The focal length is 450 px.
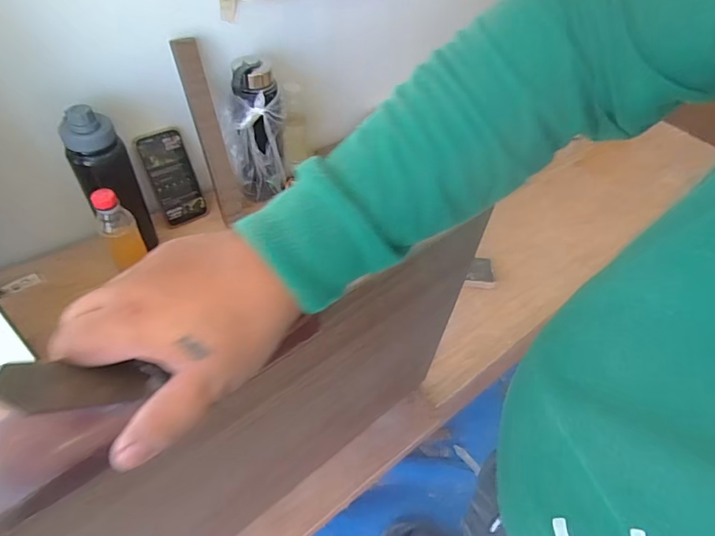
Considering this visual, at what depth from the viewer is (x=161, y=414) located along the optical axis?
0.223 metres

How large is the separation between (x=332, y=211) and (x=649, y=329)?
0.169 metres

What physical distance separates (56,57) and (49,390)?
30.11 inches

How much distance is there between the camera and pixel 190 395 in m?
0.222

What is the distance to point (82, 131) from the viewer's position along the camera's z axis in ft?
1.995

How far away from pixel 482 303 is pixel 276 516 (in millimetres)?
461

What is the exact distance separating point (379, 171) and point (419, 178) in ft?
0.073

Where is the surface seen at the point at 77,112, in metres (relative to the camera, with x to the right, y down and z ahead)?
(-0.372, -0.206, 0.597)

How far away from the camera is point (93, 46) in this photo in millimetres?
749

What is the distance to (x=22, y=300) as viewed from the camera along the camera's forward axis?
2.251ft

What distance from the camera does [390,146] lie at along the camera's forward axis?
0.803 ft

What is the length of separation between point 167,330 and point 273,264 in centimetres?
5.9

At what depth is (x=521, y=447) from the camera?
0.295 m

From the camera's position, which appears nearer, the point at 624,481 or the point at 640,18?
the point at 624,481

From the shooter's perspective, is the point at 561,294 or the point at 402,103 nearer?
the point at 402,103

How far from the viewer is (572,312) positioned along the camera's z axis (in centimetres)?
29.2

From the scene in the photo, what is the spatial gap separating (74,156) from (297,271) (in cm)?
55.7

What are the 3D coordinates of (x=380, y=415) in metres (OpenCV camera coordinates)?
(0.032, 0.204, 0.623)

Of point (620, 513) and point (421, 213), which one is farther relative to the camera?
point (421, 213)

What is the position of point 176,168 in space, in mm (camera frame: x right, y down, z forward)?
(-326, -179, 811)

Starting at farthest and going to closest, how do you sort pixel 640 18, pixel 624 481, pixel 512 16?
pixel 512 16 → pixel 640 18 → pixel 624 481

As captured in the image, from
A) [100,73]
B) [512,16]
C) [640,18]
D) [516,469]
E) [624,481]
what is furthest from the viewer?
[100,73]

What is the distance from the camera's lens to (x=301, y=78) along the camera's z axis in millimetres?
875
